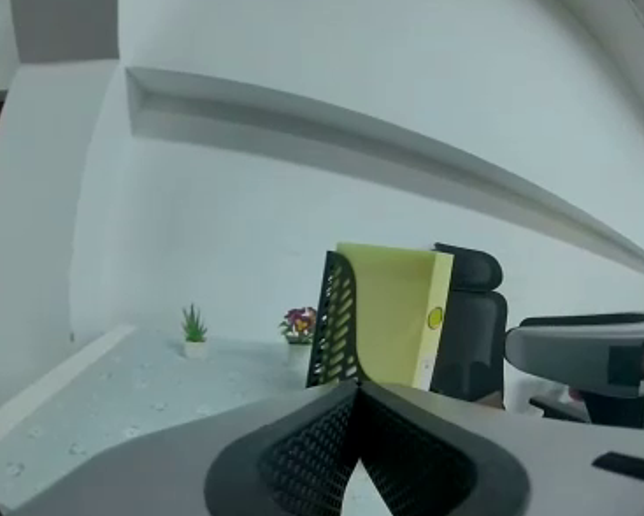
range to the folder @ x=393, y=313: 35 centimeters
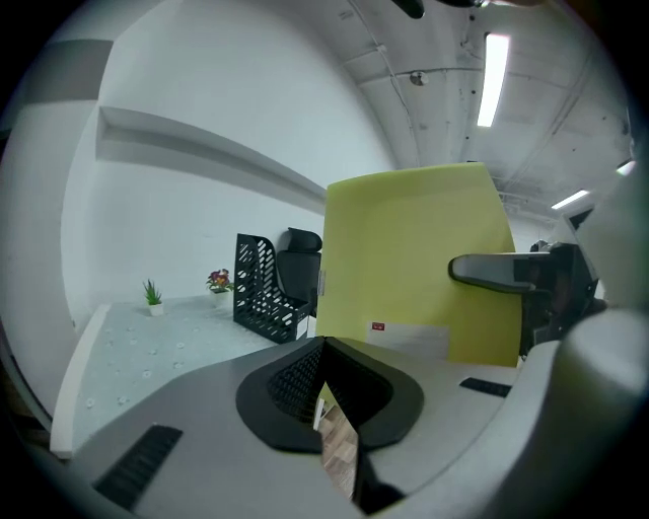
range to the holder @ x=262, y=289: 44 centimeters
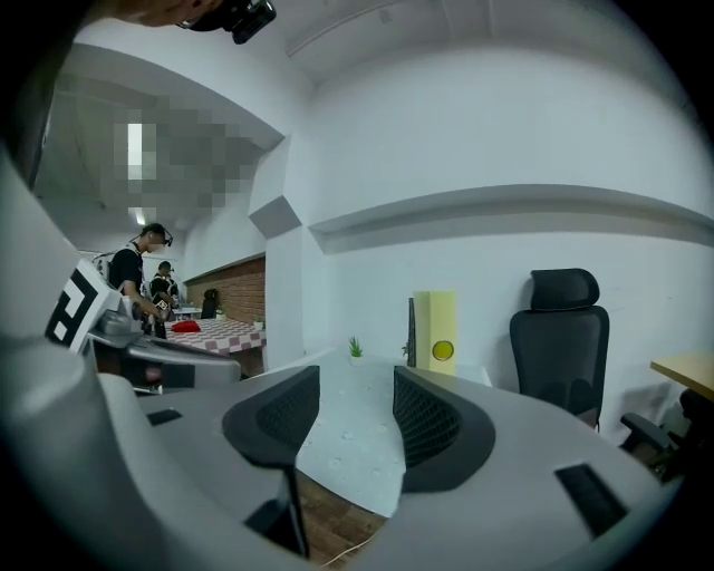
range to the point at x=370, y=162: 75 centimeters
